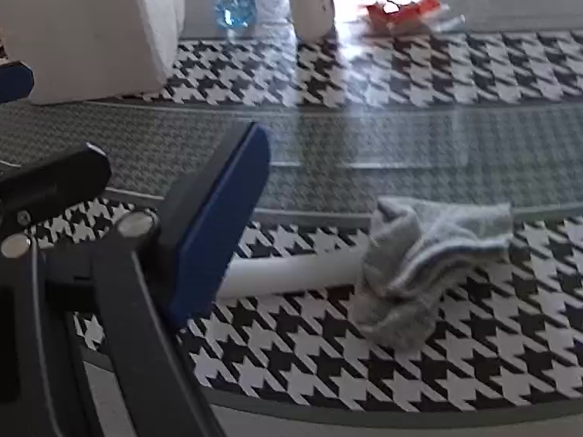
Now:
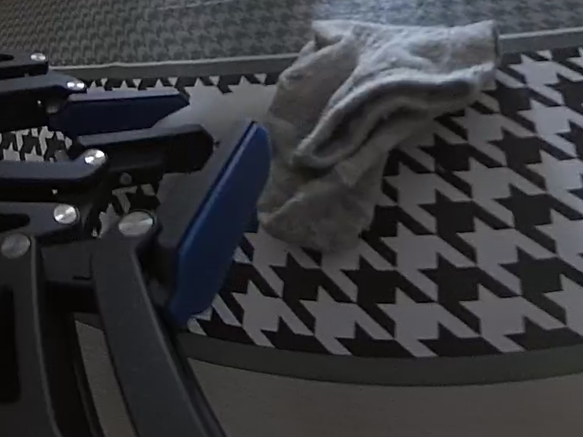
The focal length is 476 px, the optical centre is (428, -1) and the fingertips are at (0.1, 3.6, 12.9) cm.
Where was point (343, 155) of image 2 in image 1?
[422, 290]
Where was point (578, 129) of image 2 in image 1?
[562, 274]
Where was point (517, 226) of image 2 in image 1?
[523, 332]
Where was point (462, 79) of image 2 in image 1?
[497, 245]
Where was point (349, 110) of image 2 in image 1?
[426, 263]
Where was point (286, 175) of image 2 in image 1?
[377, 302]
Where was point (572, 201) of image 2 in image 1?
[558, 317]
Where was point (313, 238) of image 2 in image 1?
[399, 340]
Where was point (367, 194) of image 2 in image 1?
[431, 314]
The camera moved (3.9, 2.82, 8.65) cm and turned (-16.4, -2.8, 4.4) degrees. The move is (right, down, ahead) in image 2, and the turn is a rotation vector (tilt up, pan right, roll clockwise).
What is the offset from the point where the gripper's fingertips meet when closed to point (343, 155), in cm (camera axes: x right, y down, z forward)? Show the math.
Match in image 1: (422, 290)
Lens distortion: significant, but it mostly cancels in the depth
Without the rotation = (422, 290) rotated by (16.4, 2.8, -4.4) degrees = (460, 126)
Parallax in x = 460 − 343 = 117 px
Pixels from centre = 460 − 428 = 32 px
Depth = (focal length × move right − pixels from centre × move ahead) ÷ parallax = (476 × 3.9 − 32 × 8.65) ÷ 117 = (1856.4 − 276.8) ÷ 117 = 1579.6 ÷ 117 = 13.5 cm
Right of the camera ≈ -2.5 cm
Down from the camera ≈ 4.6 cm
Offset = (right, down, depth) − fingertips = (-2.5, 4.6, 13.5) − (0.1, 3.6, 12.9) = (-2.6, 1.0, 0.6) cm
Would the fingertips close on that exact spot? maybe
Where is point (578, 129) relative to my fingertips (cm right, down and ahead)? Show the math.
Match in image 1: (562, 274)
Lens distortion: too large to triangulate
Depth ≈ 15.9 cm
Right of the camera ≈ 5.4 cm
Down from the camera ≈ 4.6 cm
Offset = (right, down, depth) − fingertips = (5.4, 4.6, 15.9) − (0.1, 3.6, 12.9) = (5.3, 1.0, 3.0) cm
Would the fingertips close on that exact spot? no
